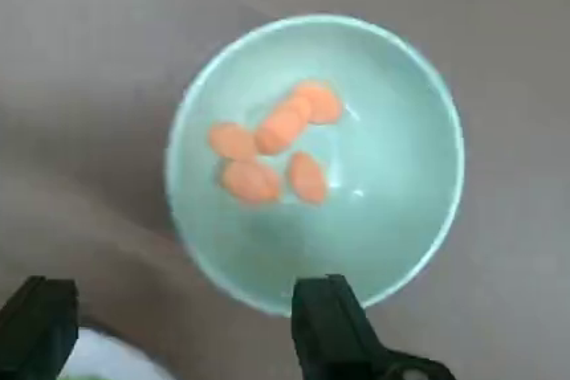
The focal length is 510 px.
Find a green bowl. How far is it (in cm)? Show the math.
Position in the image: (393, 156)
Endpoints: (166, 180), (462, 146)
Apparent size = sqrt((462 - 166)^2 + (180 - 146)^2) = 298 px
Physical size ≈ 12.5 cm
Distance from the camera = focal length * physical size / apparent size = 510 * 12.5 / 298 = 21.4 cm
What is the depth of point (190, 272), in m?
0.258
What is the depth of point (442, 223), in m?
0.217
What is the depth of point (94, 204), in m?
0.251
